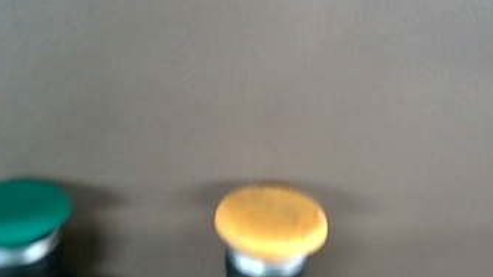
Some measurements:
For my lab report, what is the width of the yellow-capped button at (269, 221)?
It's about 39 mm across.
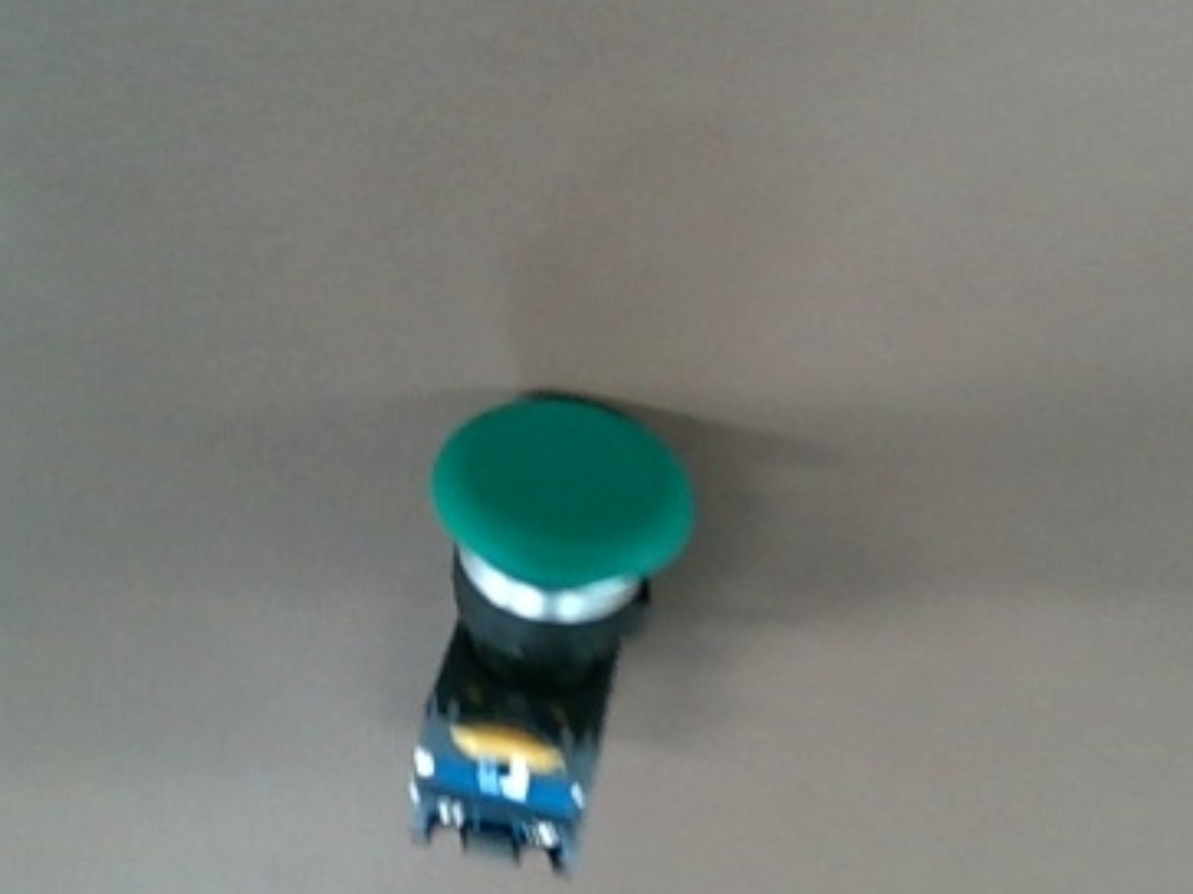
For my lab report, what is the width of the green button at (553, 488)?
It's about 38 mm across.
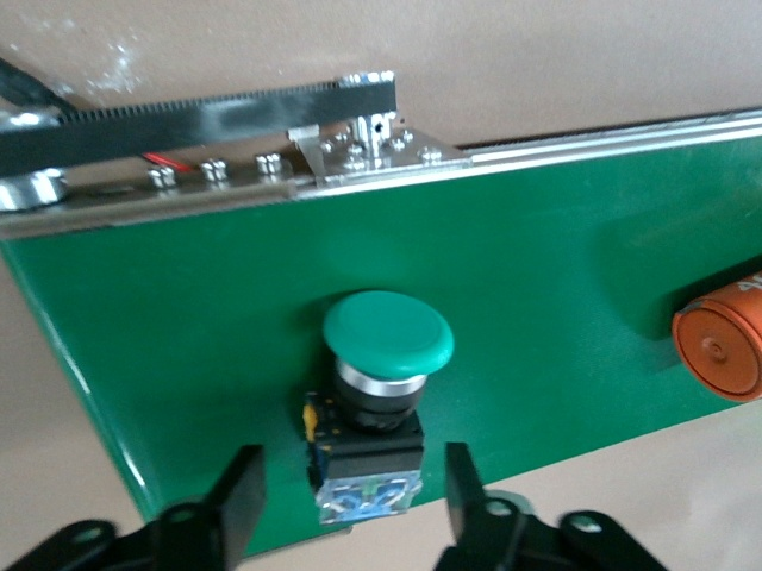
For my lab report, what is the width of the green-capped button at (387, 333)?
It's about 39 mm across.
